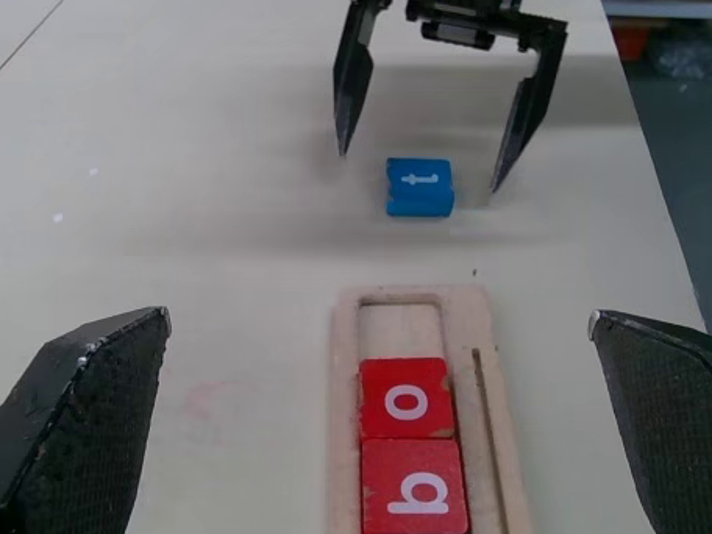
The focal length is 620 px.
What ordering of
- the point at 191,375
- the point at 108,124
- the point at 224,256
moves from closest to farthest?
the point at 191,375
the point at 224,256
the point at 108,124

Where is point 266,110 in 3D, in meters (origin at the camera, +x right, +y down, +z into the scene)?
(-0.049, -0.084, 0.332)

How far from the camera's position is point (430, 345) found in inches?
8.92

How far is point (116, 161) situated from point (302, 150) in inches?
3.67

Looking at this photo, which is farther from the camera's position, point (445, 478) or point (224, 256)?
point (224, 256)

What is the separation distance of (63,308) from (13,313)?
20mm

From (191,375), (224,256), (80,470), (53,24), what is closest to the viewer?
(80,470)

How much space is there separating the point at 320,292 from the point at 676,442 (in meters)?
0.176

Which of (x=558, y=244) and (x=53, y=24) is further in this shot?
(x=53, y=24)

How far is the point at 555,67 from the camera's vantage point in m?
0.262

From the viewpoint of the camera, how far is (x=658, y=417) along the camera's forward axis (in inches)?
3.37

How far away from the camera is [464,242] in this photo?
0.267 meters

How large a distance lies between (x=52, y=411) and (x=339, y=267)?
19.5cm

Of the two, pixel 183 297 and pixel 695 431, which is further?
pixel 183 297

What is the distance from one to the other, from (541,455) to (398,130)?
182mm

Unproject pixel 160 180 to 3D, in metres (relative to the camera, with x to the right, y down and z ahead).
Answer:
(-0.094, -0.042, 0.293)

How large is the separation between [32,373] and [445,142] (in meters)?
0.268

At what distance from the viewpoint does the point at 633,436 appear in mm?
92

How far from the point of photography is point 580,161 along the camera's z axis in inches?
11.97

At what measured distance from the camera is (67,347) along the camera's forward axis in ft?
0.243

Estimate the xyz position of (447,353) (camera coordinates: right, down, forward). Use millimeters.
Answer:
(33, 32, 224)

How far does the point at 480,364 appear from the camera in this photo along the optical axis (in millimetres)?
223

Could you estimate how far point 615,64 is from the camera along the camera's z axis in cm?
36.6
